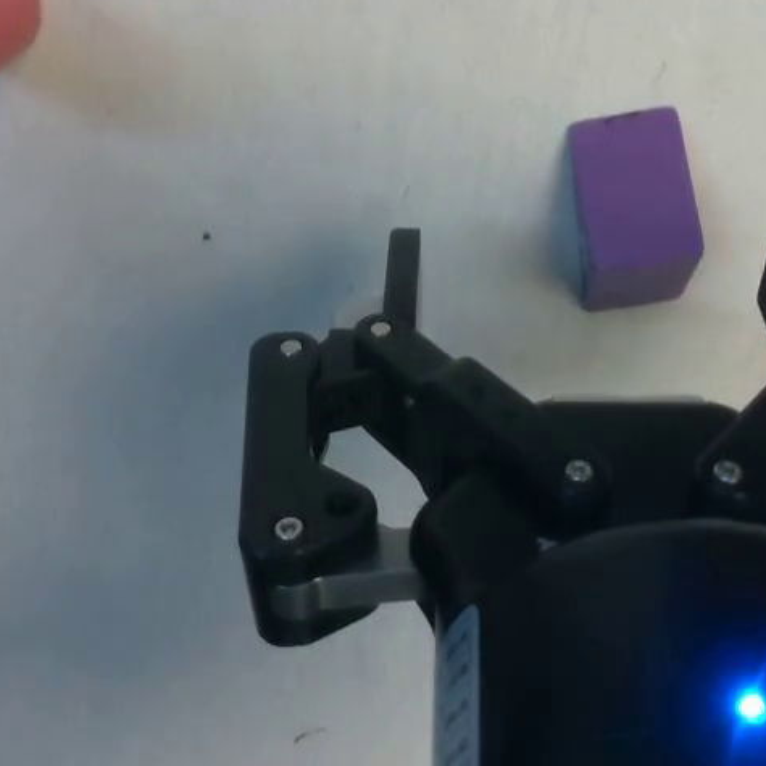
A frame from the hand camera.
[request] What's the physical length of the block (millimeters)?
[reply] 55
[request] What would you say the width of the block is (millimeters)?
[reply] 30
